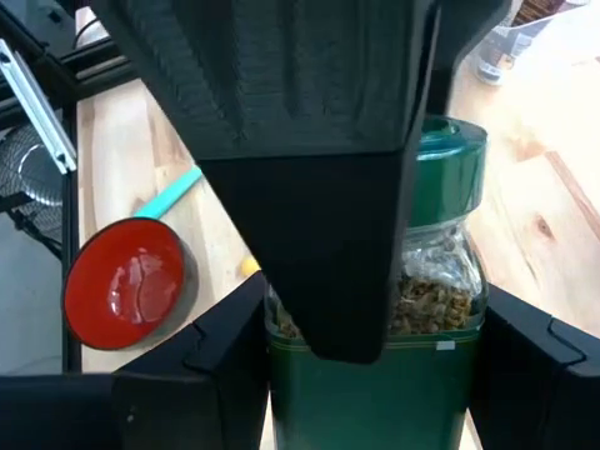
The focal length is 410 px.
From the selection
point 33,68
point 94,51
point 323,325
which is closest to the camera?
point 323,325

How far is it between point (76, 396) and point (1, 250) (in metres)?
1.876

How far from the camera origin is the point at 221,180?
0.055m

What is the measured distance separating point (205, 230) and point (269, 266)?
377 millimetres

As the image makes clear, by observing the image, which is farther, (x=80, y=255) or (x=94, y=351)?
(x=94, y=351)

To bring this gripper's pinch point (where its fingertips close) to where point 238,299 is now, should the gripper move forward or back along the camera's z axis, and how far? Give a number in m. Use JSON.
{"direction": "back", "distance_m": 0.022}

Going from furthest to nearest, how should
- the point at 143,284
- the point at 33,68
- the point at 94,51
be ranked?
the point at 94,51 > the point at 33,68 > the point at 143,284

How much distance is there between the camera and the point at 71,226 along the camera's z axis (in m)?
0.471

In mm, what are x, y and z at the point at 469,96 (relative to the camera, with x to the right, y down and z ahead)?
(177, -134, 412)

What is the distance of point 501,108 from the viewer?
397 mm

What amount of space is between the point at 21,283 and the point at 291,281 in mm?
1734

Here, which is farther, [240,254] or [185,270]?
[240,254]

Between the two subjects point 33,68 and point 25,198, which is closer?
point 33,68

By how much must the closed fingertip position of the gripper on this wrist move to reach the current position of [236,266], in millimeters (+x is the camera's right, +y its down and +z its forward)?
(-79, 23, 292)

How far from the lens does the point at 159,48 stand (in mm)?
48

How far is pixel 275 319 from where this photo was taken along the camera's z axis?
0.253 ft

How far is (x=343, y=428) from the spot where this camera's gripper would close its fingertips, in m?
0.039

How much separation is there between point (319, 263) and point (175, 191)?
0.411 metres

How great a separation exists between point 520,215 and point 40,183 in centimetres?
113.7

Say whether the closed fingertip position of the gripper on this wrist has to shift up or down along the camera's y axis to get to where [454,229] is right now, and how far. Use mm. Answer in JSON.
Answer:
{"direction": "up", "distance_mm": 17}

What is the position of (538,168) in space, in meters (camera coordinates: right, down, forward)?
(0.223, -0.053, 0.364)

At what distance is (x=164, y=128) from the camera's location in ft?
1.629

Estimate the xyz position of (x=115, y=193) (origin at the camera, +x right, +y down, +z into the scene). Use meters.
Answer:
(-0.207, -0.036, 0.473)

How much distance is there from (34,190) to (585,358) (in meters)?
1.257

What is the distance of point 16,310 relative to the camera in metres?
1.444

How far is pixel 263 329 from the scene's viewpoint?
0.273ft

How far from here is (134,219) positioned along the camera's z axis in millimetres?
368
